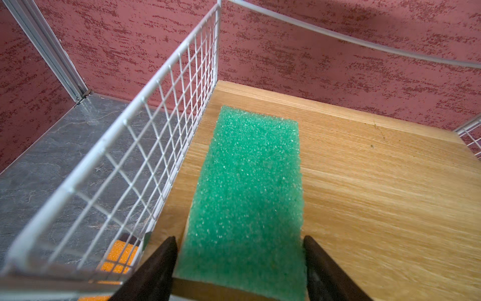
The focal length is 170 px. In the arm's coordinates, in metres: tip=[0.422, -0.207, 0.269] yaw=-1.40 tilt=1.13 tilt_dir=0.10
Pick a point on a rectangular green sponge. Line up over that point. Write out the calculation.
Rectangular green sponge: at (241, 251)
Where the gripper would land: (237, 247)
Gap right in the picture ≈ 0.000 m
Gap up in the picture ≈ -0.004 m
Picture right, in the arm's axes = (cos(yaw), sin(yaw)) = (cos(-1.40), sin(-1.40)) = (0.170, -0.985)
Picture up, in the arm's axes = (-sin(yaw), cos(yaw)) = (0.985, 0.170)
Move = gap right × picture right + gap up × picture up = 0.000 × (0.170, -0.985) + (-0.004) × (0.985, 0.170) = (-0.004, -0.001) m
Target = tip + move = (0.422, -0.207) + (-0.004, -0.001) = (0.418, -0.208) m
Length of the move = √((-0.004)² + (-0.001)²) = 0.004 m
Lined up before moving (within 0.02 m)? 0.004 < 0.02, so yes
